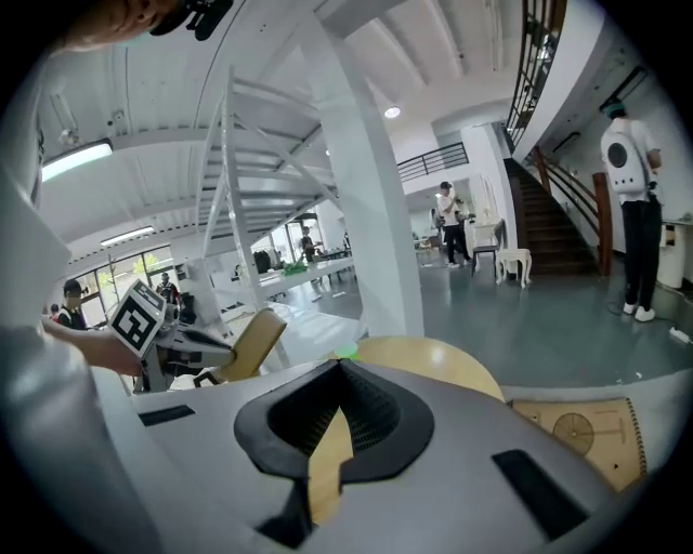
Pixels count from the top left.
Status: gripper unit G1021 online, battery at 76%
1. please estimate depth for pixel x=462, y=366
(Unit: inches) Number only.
14.8
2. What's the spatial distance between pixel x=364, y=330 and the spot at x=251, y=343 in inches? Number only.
27.7
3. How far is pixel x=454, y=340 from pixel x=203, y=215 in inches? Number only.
107.2
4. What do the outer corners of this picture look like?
The corners are dark because the wide fisheye view is surrounded by a black border.
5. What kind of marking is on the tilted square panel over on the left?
A black-and-white square marker pattern
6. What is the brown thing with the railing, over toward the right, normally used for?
It is a staircase, used for walking up and down between floors.
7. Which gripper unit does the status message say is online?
The status message says gripper unit G1021 is online.
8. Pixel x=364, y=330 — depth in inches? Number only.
34.7
